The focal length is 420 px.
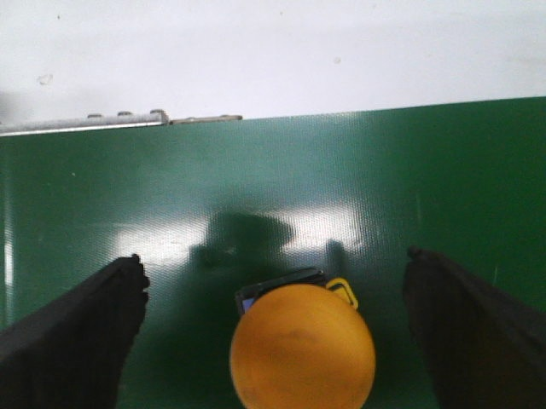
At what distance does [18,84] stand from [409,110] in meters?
0.226

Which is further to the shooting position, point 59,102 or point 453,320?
point 59,102

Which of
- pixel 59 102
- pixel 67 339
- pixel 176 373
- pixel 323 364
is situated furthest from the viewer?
pixel 59 102

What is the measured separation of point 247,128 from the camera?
0.618 feet

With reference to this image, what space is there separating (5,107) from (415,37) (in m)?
0.254

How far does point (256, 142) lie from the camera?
0.617ft

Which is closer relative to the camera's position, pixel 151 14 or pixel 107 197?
pixel 107 197

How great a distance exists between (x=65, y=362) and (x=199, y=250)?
0.108 metres

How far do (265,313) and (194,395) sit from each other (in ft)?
0.269

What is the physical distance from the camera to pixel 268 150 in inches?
7.40

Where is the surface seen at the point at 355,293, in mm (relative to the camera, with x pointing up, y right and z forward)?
(-47, 35, 183)

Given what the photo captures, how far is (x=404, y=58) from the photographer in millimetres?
263

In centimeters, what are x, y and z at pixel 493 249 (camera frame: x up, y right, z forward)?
(-2.8, 9.7, 18.5)

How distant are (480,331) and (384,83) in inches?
8.09

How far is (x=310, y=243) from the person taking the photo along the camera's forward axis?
185 millimetres

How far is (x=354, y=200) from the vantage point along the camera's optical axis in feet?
0.614

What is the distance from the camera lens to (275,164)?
18.8 cm

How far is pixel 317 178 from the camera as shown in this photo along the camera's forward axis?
0.188 meters

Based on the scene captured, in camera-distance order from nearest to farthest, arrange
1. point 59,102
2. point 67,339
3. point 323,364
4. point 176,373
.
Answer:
1. point 67,339
2. point 323,364
3. point 176,373
4. point 59,102

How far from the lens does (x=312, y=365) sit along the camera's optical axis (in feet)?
0.365

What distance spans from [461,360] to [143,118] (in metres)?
0.153

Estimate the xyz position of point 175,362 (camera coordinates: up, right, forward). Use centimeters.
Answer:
(-7.5, -4.1, 17.7)

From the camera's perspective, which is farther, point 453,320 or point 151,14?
point 151,14
